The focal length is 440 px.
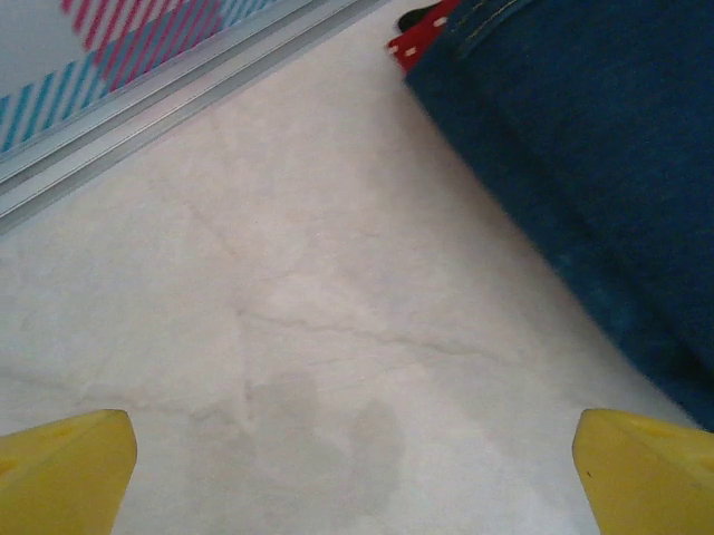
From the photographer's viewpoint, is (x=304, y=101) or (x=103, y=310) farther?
(x=304, y=101)

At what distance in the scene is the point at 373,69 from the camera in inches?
9.77

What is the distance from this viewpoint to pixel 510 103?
177mm

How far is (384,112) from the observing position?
24.1 cm

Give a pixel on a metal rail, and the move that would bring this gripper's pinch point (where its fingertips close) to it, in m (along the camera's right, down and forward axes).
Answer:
[167, 89], offset (-0.105, -0.137, 0.154)

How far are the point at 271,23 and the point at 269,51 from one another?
31mm

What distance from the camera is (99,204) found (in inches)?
8.08

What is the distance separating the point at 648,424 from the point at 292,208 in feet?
0.561

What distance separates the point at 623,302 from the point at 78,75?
297mm

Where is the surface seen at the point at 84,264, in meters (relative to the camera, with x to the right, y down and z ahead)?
(-0.121, -0.002, 0.197)

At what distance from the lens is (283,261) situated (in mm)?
210

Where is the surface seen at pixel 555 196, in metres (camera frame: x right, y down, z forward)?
(0.088, -0.031, 0.187)

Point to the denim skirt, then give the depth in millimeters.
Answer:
(602, 145), 161 millimeters

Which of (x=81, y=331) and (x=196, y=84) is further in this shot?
(x=196, y=84)

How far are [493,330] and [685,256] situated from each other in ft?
0.277

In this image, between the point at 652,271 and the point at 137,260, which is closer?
the point at 652,271

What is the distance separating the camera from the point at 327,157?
0.229 metres

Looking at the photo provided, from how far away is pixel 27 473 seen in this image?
0.065m

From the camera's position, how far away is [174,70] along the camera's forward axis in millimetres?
259
